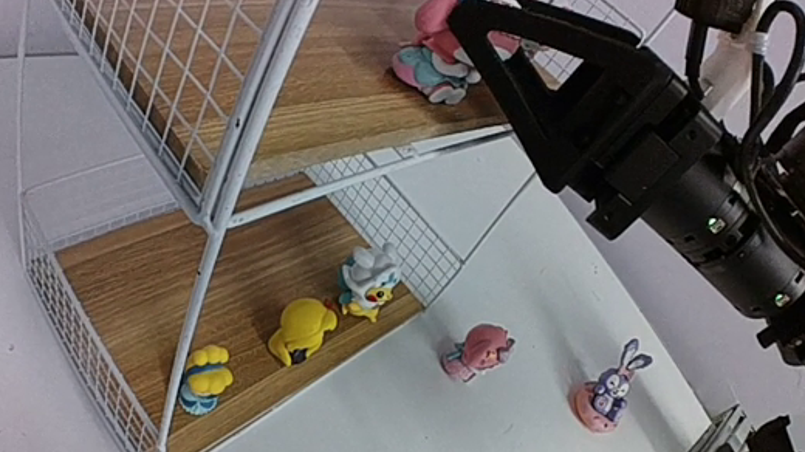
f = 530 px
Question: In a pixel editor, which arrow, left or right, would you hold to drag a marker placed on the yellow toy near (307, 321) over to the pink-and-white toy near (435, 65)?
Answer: Right

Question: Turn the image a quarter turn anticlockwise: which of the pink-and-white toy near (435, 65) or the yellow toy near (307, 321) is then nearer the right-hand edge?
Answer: The yellow toy

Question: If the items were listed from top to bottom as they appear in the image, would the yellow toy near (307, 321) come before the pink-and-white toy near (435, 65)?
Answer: No

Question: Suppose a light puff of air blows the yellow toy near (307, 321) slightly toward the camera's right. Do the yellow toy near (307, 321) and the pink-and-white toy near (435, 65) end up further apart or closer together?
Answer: Closer together

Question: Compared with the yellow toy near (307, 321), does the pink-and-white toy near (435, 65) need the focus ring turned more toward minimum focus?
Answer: Yes

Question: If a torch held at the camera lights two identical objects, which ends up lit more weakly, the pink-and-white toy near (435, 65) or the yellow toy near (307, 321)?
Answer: The yellow toy

